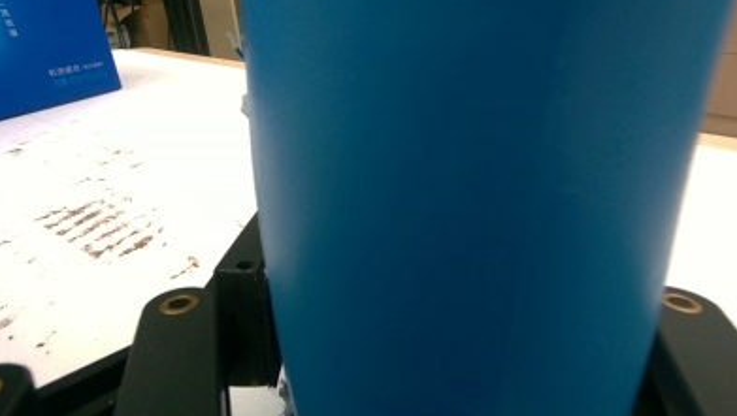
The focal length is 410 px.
[request] camera to the point at 65,83 distance pls
Report lengths in centimeters.
[reply] 37.0 cm
[request] Give the depth of the point at 381,208 relative to the camera. Report lengths in centimeters.
[reply] 4.3 cm
[request] Camera distance of the point at 40,264? Report lengths in centimeters.
[reply] 17.9 cm
